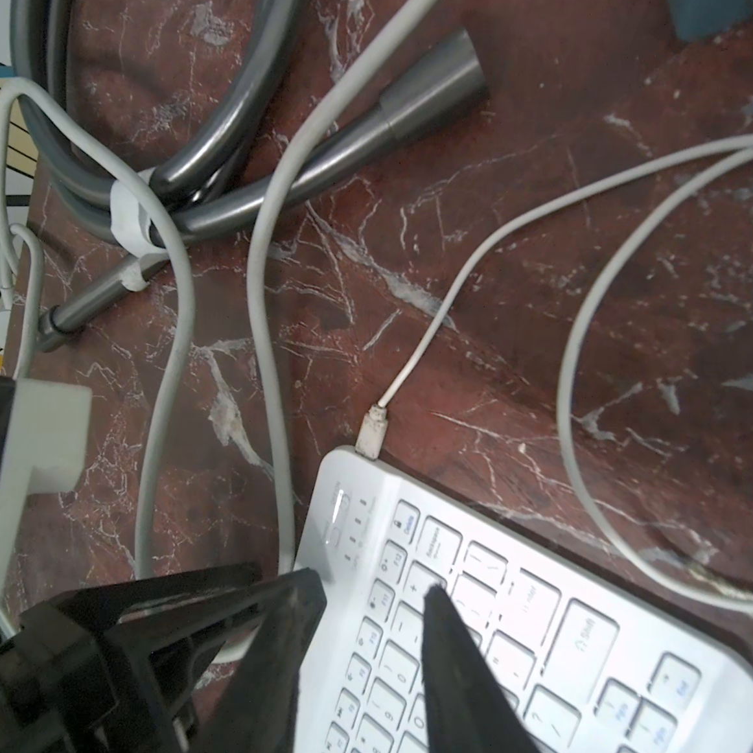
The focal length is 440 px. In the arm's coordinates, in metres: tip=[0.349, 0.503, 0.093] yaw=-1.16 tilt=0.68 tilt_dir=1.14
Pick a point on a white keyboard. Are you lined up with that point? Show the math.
White keyboard: pixel (617, 683)
Spot straight below the gripper: (454, 515)
Offset right in the picture ~ 0.051 m
Offset up in the picture ~ -0.041 m
Picture right, in the arm's axes = (cos(yaw), sin(yaw)) = (cos(-1.16), sin(-1.16)) = (0.399, -0.917)
Picture up, in the arm's axes = (-sin(yaw), cos(yaw)) = (0.917, 0.399)
Move = offset right * picture right + offset up * picture up = 0.051 * (0.399, -0.917) + (-0.041) * (0.917, 0.399) = (-0.017, -0.063) m
Target = tip + move = (0.349, 0.503) + (-0.017, -0.063) = (0.332, 0.440) m
Length of the move = sqrt((-0.017)**2 + (-0.063)**2) = 0.065 m
Lined up (within 0.02 m)? 0.065 >= 0.02, so no
